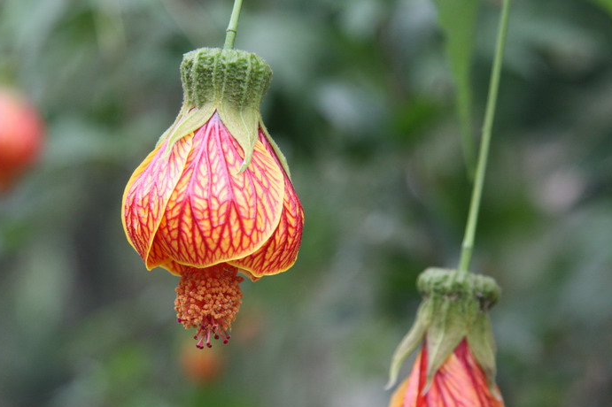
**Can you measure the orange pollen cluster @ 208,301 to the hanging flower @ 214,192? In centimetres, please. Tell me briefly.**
Somewhere around 2.1 centimetres.

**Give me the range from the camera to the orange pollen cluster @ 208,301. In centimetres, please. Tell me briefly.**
Close to 24.9 centimetres.

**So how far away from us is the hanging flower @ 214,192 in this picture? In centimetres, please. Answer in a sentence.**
The camera is 23.9 centimetres from the hanging flower @ 214,192.

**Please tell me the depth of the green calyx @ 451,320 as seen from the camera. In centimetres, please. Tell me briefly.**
Looks like 28.3 centimetres.

